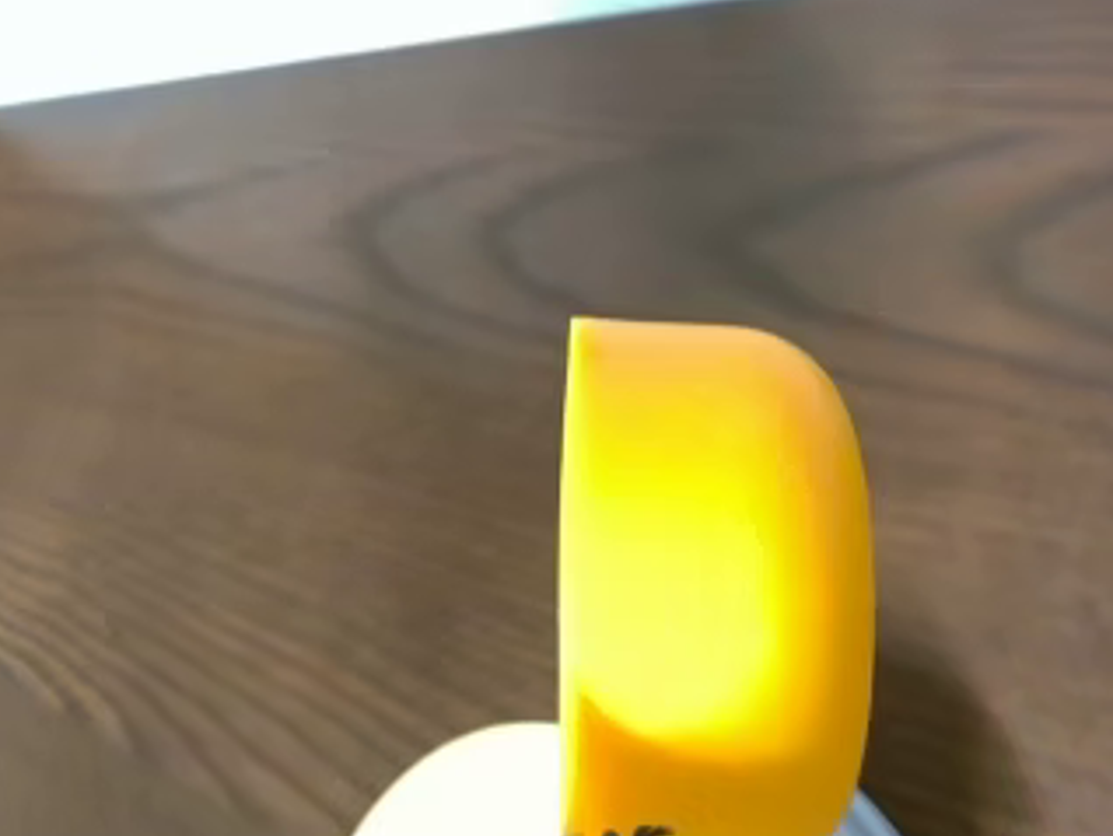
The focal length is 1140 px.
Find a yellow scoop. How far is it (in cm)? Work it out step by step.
Position in the image: (712, 463)
Endpoints: (561, 599), (873, 599)
Apparent span = 873 − 561 = 312 px
True span ≈ 3.1 cm
Depth = focal length × true span ÷ apparent span = 1140 × 3.1 ÷ 312 = 11.3 cm
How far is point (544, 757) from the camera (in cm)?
26.7
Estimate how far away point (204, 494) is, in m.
0.515
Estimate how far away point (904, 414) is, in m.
0.330
